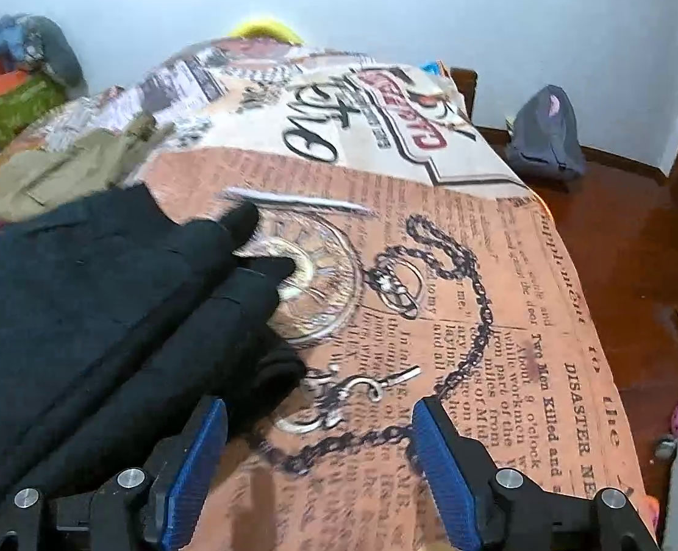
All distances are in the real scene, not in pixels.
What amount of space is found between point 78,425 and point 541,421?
23.9 centimetres

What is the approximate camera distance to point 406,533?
0.139 m

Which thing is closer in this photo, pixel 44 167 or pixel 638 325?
pixel 44 167

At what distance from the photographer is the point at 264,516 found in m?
0.131

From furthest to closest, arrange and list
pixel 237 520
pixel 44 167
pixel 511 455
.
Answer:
1. pixel 44 167
2. pixel 511 455
3. pixel 237 520

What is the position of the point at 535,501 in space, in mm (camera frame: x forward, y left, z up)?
(61, -43, -46)

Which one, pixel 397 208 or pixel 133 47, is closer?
pixel 397 208

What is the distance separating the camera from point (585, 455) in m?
0.171

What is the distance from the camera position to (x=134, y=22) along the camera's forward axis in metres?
1.179

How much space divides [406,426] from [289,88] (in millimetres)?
531

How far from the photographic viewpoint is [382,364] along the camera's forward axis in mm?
216

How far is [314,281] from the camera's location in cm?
25.7

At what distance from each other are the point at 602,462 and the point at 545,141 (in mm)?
1419

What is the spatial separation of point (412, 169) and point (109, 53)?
170.6 cm

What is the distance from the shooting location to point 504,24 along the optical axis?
46.99 inches

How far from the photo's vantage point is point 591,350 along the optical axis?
0.231 metres

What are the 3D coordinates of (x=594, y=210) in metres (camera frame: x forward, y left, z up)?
(1.254, -1.039, 0.289)

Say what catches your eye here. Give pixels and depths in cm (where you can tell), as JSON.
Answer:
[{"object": "printed bedspread", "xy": [450, 306], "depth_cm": 25.6}, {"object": "folded black pants", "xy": [60, 336]}]
